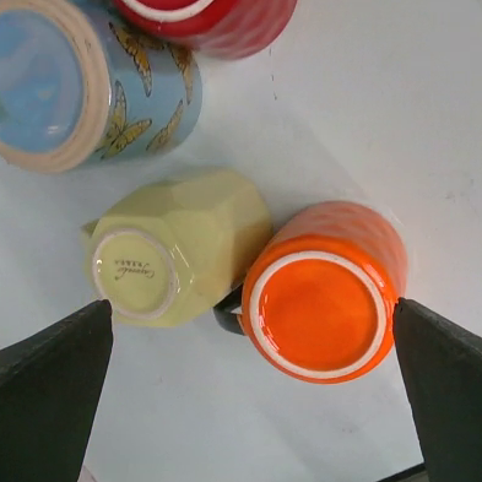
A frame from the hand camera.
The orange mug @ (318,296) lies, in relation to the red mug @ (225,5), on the right side of it in the image.
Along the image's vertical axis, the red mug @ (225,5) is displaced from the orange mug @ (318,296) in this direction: up.
